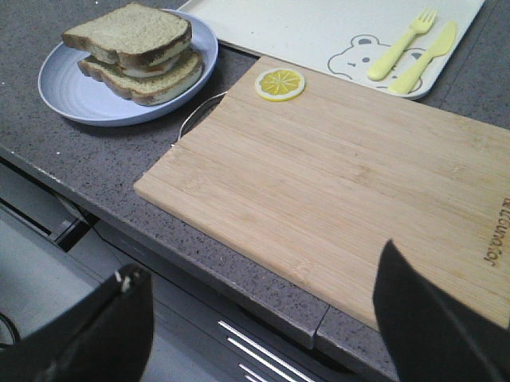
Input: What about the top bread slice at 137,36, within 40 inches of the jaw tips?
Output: yes
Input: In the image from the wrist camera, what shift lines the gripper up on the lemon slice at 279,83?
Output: 1 inch to the right and 1 inch up
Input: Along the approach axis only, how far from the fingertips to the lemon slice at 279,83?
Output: approximately 15 inches
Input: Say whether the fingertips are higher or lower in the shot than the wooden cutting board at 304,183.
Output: lower
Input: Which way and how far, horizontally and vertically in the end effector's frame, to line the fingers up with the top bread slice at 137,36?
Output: 6 inches left, 3 inches up
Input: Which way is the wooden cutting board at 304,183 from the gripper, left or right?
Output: right
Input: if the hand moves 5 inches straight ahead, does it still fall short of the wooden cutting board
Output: yes
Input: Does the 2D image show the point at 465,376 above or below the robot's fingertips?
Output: below
